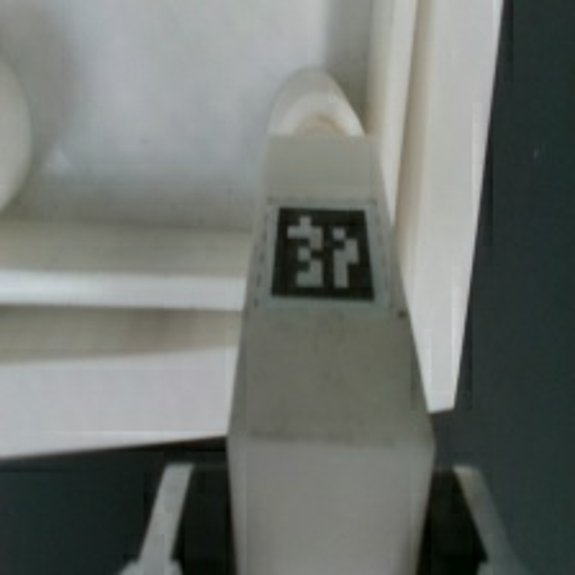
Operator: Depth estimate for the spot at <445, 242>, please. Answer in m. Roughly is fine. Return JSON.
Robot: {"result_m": 0.14}
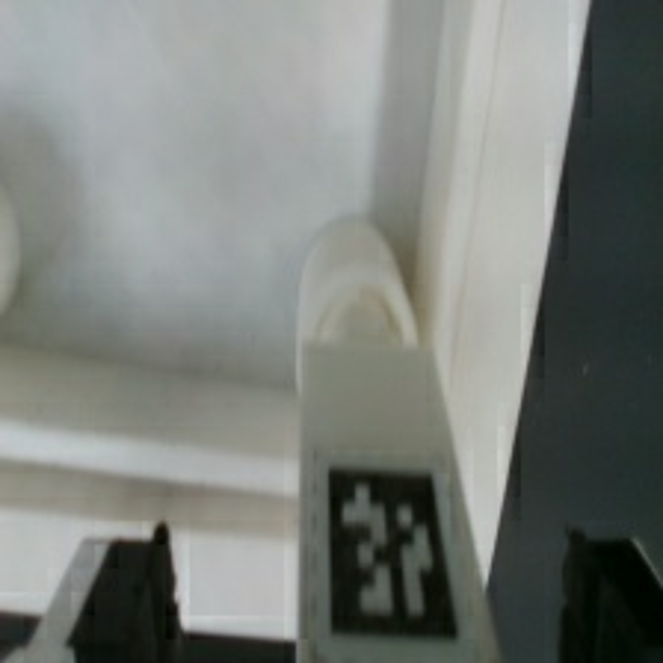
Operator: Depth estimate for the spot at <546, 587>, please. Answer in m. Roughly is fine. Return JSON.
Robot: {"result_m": 0.18}
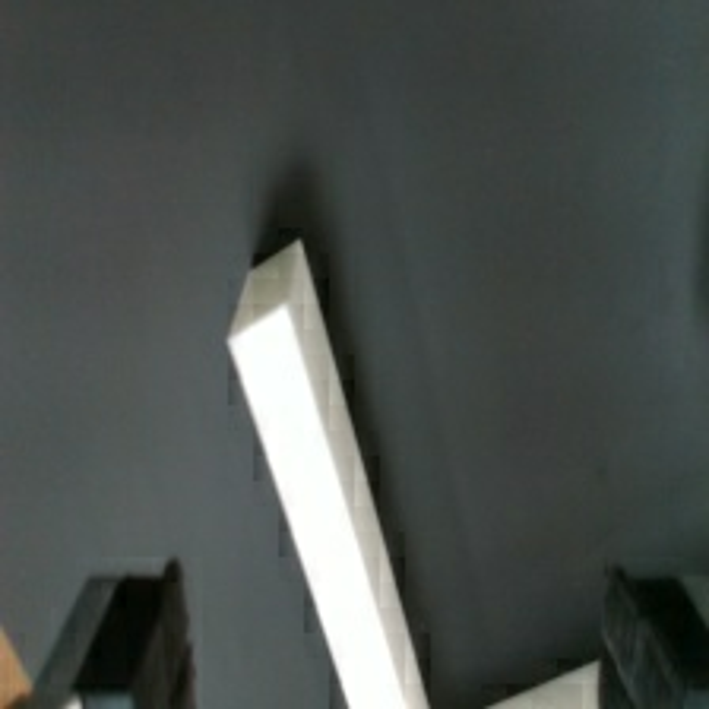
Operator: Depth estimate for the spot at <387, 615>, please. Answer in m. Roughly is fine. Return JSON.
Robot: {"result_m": 0.20}
